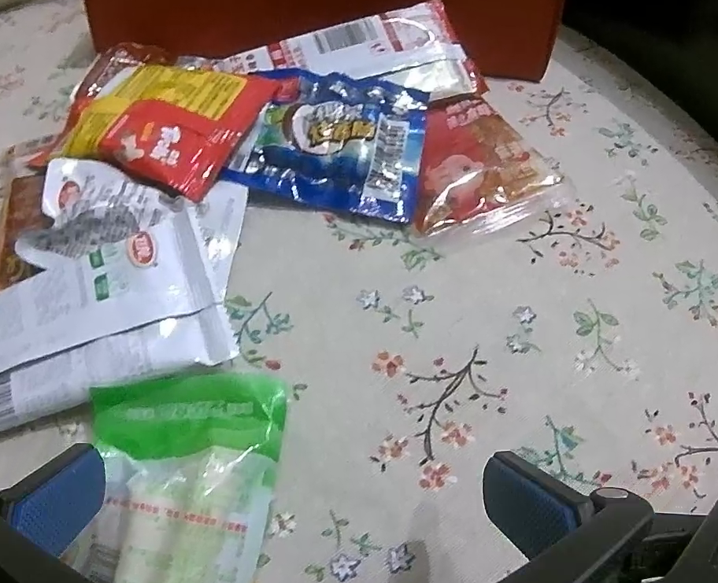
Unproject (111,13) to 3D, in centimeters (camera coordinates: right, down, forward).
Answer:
(-14.4, -17.0, 30.4)

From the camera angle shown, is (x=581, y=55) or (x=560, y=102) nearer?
(x=560, y=102)

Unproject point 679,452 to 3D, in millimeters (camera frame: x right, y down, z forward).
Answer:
(132, 63, 207)

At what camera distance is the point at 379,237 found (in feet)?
0.82

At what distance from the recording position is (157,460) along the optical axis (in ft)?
0.56

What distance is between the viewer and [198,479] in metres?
0.17

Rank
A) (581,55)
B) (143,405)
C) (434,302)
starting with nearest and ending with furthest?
(143,405)
(434,302)
(581,55)

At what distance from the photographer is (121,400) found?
18.1 centimetres

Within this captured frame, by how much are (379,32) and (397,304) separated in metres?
0.15

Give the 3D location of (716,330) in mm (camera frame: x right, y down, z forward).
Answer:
(172, 16, 243)

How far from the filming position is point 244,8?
0.31 m

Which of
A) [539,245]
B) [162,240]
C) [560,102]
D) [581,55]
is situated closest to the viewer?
[162,240]

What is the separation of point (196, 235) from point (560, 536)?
0.16m

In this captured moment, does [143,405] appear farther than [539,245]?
No

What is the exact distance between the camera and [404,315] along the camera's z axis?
0.23 meters

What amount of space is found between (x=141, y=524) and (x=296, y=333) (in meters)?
0.09

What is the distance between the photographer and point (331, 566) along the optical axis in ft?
0.57

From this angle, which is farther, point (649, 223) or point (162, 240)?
point (649, 223)

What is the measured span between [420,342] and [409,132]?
0.324 feet

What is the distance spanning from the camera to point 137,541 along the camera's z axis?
0.16m

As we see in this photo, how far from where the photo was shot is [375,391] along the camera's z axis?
0.21 m

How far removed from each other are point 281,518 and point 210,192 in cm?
13.4

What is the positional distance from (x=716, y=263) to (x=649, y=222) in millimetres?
44
